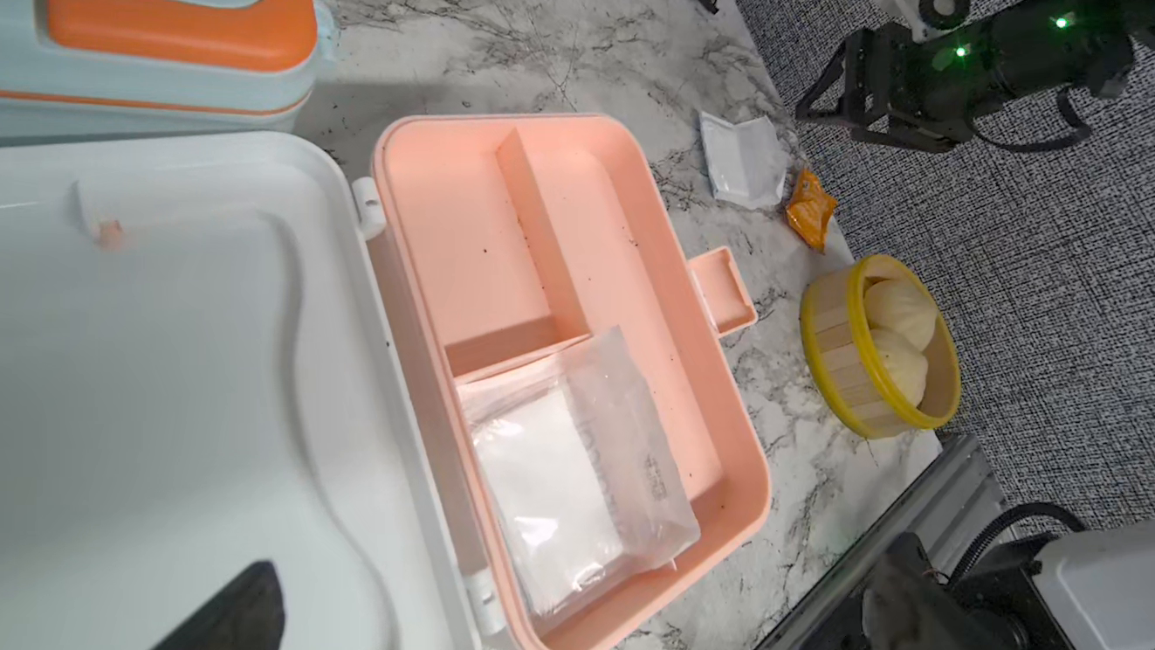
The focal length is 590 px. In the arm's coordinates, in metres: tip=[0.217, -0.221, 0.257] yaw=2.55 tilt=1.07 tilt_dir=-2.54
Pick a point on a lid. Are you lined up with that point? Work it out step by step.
Lid: pixel (65, 393)
Spot straight below the gripper: (335, 587)
Gap right in the picture: about -0.089 m
Gap up in the picture: about 0.050 m
Picture right, in the arm's axes = (cos(yaw), sin(yaw)) = (cos(2.55), sin(2.55)) = (-0.830, 0.558)
Picture up, in the arm's axes = (-sin(yaw), cos(yaw)) = (-0.558, -0.830)
Move = gap right * picture right + gap up * picture up = -0.089 * (-0.830, 0.558) + 0.050 * (-0.558, -0.830) = (0.046, -0.091) m
Goal = tip + move = (0.217, -0.221) + (0.046, -0.091) = (0.263, -0.312) m
Distance to move = sqrt(0.046^2 + (-0.091)^2) = 0.102 m
Lined up (within 0.02 m)? 0.102 >= 0.02, so no
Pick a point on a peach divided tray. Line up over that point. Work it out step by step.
Peach divided tray: pixel (524, 252)
Spot straight below the gripper: (335, 587)
Gap right in the picture: about 0.065 m
Gap up in the picture: about 0.135 m
Picture right, in the arm's axes = (cos(yaw), sin(yaw)) = (cos(2.55), sin(2.55)) = (-0.830, 0.558)
Picture up, in the arm's axes = (-sin(yaw), cos(yaw)) = (-0.558, -0.830)
Move = gap right * picture right + gap up * picture up = 0.065 * (-0.830, 0.558) + 0.135 * (-0.558, -0.830) = (-0.129, -0.076) m
Goal = tip + move = (0.217, -0.221) + (-0.129, -0.076) = (0.088, -0.297) m
Distance to move = sqrt((-0.129)^2 + (-0.076)^2) = 0.150 m
Already lined up (within 0.02 m)? 0.150 >= 0.02, so no
